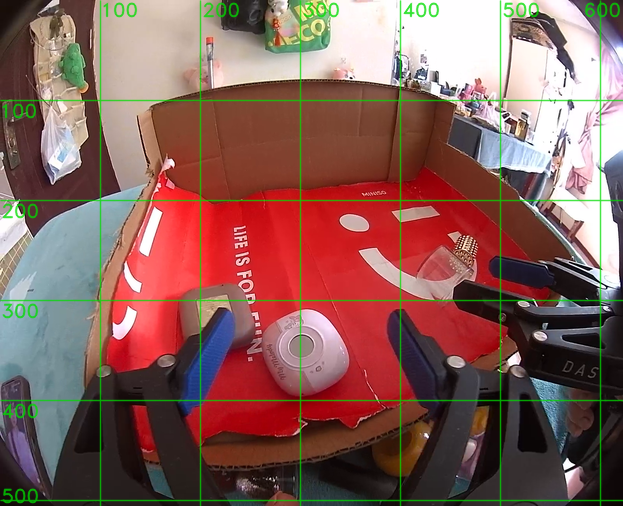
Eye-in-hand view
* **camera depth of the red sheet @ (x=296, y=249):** 216 mm
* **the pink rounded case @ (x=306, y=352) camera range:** 124 mm
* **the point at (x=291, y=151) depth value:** 261 mm
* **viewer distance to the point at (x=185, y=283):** 172 mm
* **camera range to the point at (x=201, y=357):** 76 mm
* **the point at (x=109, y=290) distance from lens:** 104 mm
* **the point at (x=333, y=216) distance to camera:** 258 mm
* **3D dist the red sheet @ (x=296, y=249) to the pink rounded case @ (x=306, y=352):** 109 mm
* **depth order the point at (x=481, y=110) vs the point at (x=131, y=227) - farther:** the point at (x=481, y=110)
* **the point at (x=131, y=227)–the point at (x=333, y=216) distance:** 198 mm
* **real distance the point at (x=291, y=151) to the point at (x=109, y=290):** 229 mm
